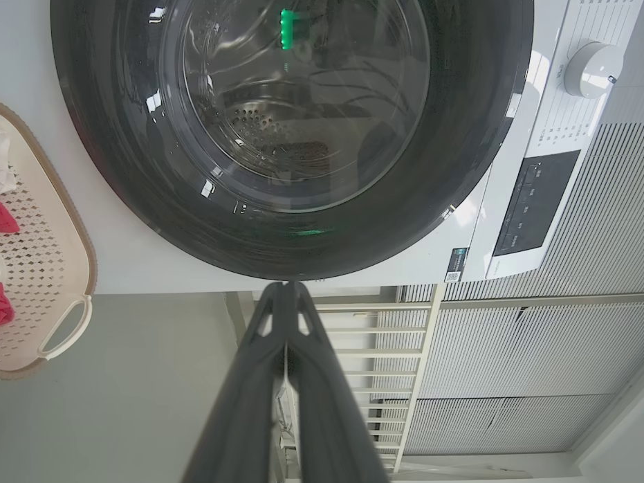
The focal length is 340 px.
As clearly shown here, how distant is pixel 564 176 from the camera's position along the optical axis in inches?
19.54

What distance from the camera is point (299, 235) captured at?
0.477m

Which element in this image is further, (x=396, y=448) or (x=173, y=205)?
(x=396, y=448)

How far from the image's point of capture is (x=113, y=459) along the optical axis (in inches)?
27.46

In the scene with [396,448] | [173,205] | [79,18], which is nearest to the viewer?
[79,18]

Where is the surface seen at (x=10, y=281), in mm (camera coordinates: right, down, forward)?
(-484, 61, 459)

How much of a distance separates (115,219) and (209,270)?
0.533 feet

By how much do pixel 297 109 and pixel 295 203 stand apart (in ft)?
0.411

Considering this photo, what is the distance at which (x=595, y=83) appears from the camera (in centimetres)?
41.4

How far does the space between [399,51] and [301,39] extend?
11.6cm

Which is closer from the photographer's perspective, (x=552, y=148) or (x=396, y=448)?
(x=552, y=148)

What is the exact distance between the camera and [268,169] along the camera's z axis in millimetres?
482

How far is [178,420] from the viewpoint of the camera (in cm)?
104.7

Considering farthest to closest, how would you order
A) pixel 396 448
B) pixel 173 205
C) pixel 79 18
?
pixel 396 448 → pixel 173 205 → pixel 79 18

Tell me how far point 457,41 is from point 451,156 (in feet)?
0.393

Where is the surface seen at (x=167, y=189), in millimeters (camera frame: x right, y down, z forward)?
(-200, -68, 422)

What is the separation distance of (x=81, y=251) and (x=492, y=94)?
59.1 centimetres

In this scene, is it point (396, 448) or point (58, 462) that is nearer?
point (58, 462)

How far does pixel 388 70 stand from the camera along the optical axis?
1.360ft

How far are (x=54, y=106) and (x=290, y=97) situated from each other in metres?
0.297

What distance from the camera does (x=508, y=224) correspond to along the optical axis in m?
0.526

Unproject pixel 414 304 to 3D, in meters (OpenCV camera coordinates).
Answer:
(0.503, 0.350, 1.883)

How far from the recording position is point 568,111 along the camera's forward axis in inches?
17.48
